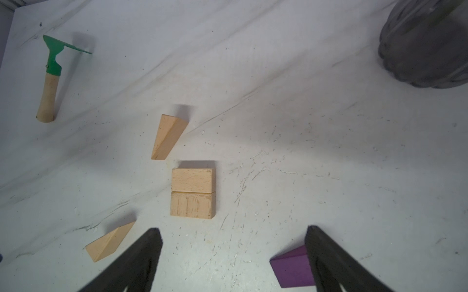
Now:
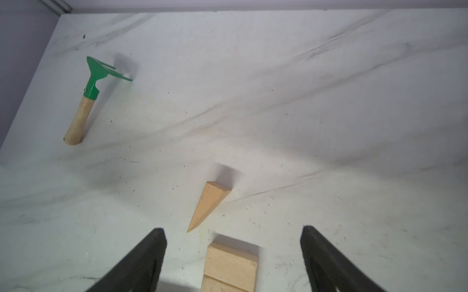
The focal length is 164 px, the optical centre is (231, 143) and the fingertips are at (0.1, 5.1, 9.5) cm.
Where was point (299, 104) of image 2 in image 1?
[236, 38]
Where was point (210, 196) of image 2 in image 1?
[166, 124]
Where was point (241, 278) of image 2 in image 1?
[201, 185]
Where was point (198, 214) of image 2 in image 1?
[158, 142]
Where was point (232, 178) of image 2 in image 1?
[188, 113]
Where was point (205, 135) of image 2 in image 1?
[161, 84]
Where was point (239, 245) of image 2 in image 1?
[199, 164]
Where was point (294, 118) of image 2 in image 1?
[233, 50]
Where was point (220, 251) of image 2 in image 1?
[182, 169]
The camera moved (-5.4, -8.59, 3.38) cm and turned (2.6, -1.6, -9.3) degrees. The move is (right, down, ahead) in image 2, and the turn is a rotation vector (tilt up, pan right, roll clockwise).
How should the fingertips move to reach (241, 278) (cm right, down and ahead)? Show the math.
Match in image 1: (201, 185)
Lens distortion: small
With the camera's turn undone = (201, 185) rotated by (-2.6, 1.6, 9.3) degrees = (198, 188)
Shift in y = 188 − 278 = -90 px
Pixels from centre = 188 − 143 = 45 px
Depth = (focal length × move down − pixels from centre × move ahead) / shift = (164 × (-8.59) − 45 × 3.38) / (-90) = (-1408.76 − 152.1) / (-90) = -1560.86 / (-90) = 17.3 cm
Right of the camera ≈ 1.1 cm
Down from the camera ≈ 13.4 cm
Offset = (right, down, depth) − fingertips = (1.1, 13.4, 17.3) − (0.1, 5.1, 9.5) = (1.0, 8.3, 7.8) cm
Between the fingers? no
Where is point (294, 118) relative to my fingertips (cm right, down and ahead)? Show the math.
Match in image 1: (233, 50)
Lens distortion: small, but non-square pixels can throw off triangulation
Depth by eye ≈ 21.9 cm
Right of the camera ≈ 8.5 cm
Down from the camera ≈ -3.1 cm
Offset = (right, down, depth) − fingertips = (8.5, -3.1, 21.9) − (0.1, 5.1, 9.5) = (8.4, -8.2, 12.4) cm
Between the fingers? no
